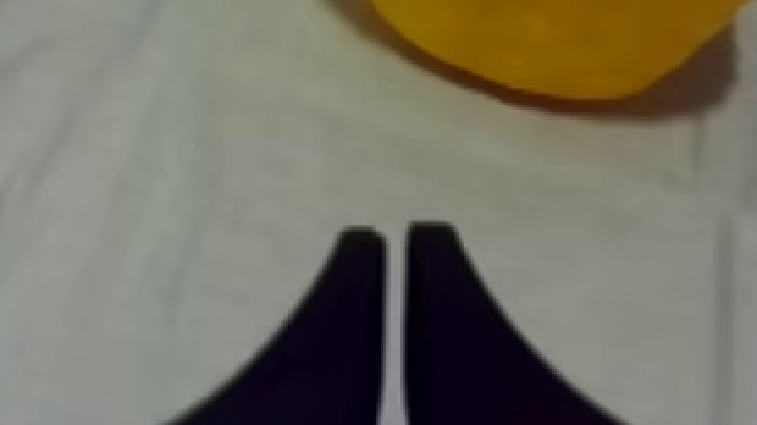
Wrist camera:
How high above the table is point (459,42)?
0.020 m
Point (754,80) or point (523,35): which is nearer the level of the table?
Point (754,80)
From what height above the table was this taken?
0.260 m
